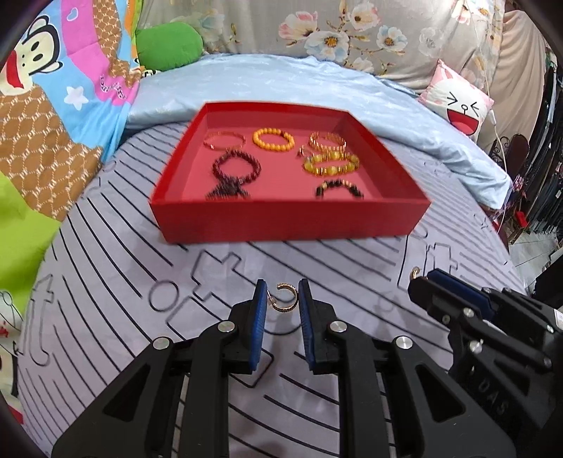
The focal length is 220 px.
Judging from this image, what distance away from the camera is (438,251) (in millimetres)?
198

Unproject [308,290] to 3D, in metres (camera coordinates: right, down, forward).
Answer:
(0.014, 0.031, 0.104)

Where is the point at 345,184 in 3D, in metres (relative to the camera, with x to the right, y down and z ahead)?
(0.075, -0.052, 0.244)

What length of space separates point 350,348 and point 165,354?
65 mm

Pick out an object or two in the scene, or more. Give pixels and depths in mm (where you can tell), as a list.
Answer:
- bracelets (255, 168)
- red box (289, 220): 163 mm

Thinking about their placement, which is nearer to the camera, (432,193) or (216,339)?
(216,339)

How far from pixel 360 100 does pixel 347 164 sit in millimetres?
338

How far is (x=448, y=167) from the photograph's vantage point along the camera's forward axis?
41.0 centimetres

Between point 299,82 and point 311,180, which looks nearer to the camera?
point 311,180

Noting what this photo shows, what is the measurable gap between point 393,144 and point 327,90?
23.6 cm

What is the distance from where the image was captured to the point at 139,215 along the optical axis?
18.5 centimetres

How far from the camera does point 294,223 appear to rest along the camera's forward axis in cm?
16.7

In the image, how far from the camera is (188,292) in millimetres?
146

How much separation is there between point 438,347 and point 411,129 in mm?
443

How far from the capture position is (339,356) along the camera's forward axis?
0.065 metres

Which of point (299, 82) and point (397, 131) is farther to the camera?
point (299, 82)

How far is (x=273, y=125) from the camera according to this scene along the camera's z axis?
0.326 m

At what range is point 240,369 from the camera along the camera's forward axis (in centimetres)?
6.5
